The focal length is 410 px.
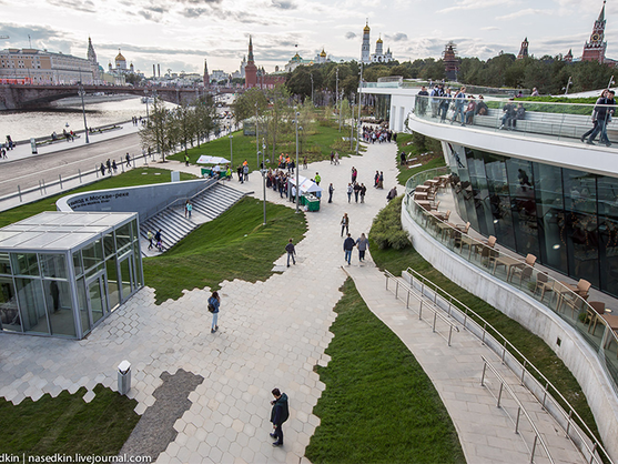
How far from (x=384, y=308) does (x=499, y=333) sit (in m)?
3.61

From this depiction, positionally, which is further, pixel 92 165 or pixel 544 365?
pixel 92 165

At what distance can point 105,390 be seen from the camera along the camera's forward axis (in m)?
9.20

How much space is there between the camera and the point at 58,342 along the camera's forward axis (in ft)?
36.0

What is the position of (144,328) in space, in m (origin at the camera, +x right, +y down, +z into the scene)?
(-4.87, 2.84, 11.87)

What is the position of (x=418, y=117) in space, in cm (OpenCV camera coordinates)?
(496, -520, 1848)

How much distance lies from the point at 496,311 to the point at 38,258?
500 inches

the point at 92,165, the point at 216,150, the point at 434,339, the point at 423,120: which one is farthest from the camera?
the point at 216,150

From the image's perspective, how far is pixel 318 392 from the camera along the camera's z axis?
373 inches

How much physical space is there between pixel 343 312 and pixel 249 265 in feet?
17.6

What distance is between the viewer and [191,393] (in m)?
9.27

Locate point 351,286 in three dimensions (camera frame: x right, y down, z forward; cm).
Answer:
(151, 198, 1469)

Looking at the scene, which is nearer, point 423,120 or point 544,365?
point 544,365

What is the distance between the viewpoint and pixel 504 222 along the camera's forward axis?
47.2 ft

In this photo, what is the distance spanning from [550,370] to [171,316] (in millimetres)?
10251

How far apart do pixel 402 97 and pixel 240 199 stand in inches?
1477

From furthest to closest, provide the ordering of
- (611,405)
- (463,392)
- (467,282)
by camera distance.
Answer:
(467,282) → (463,392) → (611,405)

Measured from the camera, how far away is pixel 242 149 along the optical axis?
47.9 m

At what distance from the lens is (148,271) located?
632 inches

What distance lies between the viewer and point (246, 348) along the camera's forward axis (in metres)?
11.1

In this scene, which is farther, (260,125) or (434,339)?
(260,125)

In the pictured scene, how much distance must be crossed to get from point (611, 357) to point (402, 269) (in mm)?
8440

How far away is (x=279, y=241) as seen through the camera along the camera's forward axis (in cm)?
1970
